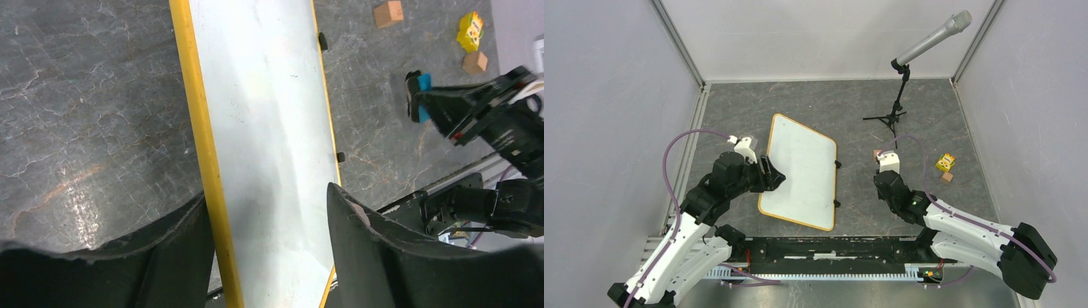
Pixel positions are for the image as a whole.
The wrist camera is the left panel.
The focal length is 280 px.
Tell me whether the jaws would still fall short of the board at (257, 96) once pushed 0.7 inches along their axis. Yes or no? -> Yes.
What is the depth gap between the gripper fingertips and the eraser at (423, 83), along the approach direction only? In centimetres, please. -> Approx. 25.3 centimetres.
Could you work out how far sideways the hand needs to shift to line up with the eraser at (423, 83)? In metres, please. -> Right 0.219 metres.
